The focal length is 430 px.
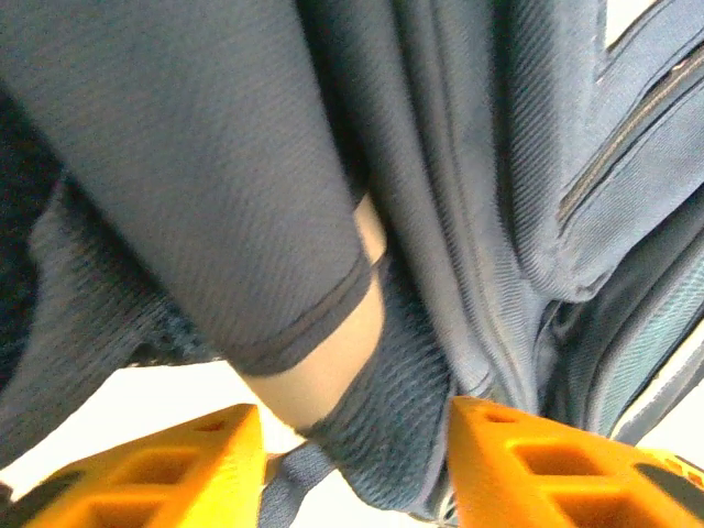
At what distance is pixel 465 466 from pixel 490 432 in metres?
0.013

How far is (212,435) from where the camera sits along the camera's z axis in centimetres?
7.6

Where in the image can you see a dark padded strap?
(409, 397)

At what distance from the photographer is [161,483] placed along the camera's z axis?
7.3cm

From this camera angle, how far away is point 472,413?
81 mm

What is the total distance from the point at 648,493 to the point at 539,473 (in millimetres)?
19

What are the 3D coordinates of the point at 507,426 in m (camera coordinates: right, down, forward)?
(0.028, 0.028, 0.075)

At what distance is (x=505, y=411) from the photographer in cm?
8.2

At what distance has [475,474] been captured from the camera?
76mm

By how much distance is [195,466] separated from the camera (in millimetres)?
66

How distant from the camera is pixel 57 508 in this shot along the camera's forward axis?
5.6 centimetres

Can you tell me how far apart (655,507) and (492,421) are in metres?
0.028

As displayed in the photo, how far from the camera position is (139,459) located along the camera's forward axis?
0.071 metres

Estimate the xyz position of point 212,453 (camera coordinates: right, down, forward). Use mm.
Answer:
(-22, 31, 69)

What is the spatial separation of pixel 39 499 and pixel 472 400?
0.240 ft
